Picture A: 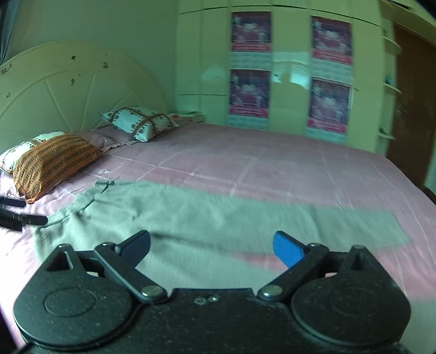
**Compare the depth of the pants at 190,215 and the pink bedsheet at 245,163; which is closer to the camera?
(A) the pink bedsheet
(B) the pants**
B

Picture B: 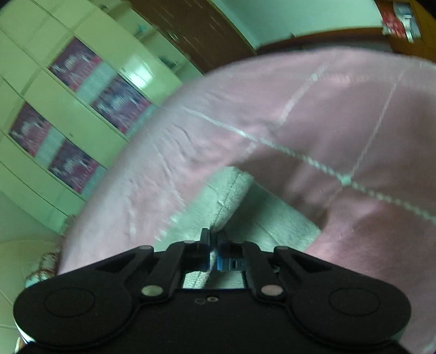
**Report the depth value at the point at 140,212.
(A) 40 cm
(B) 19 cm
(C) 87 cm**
A

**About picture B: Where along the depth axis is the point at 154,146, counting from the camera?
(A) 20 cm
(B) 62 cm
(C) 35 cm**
B

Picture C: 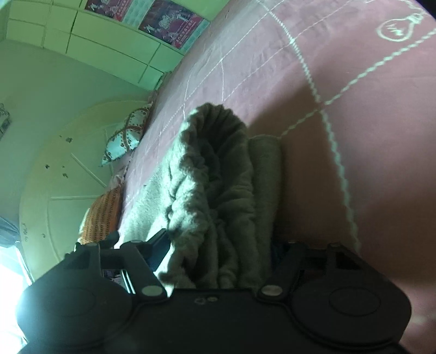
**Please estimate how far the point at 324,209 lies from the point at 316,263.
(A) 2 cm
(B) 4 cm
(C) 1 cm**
B

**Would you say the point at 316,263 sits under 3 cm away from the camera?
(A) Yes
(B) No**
B

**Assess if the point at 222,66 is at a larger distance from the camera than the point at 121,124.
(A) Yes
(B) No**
B

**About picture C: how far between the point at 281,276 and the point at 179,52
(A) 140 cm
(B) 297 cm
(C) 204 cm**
C

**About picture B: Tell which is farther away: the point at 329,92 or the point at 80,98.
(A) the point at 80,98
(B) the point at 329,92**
A

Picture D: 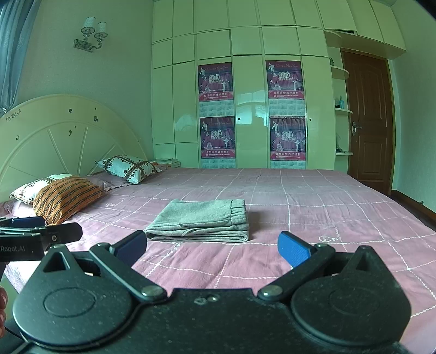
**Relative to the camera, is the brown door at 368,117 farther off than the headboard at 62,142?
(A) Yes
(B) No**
A

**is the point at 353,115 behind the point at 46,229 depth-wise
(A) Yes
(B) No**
A

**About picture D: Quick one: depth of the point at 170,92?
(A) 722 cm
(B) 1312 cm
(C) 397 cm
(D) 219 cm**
D

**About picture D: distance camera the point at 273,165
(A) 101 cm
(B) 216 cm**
B

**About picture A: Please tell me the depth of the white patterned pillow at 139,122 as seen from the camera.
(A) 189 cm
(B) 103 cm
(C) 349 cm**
B

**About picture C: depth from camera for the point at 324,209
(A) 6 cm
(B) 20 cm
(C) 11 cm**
C

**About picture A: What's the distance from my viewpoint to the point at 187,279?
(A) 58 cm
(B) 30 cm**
B

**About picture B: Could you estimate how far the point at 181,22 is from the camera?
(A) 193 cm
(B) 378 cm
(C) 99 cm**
A

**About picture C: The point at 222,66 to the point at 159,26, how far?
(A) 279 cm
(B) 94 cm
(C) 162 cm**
C

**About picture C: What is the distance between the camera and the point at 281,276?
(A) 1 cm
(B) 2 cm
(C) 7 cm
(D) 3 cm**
C

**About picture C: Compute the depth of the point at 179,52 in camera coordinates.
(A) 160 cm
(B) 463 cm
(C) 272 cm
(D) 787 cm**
A

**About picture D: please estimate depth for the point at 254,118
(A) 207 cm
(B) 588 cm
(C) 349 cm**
A

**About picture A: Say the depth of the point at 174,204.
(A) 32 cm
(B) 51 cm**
B

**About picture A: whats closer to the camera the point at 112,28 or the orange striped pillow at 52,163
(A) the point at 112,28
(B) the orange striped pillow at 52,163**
B

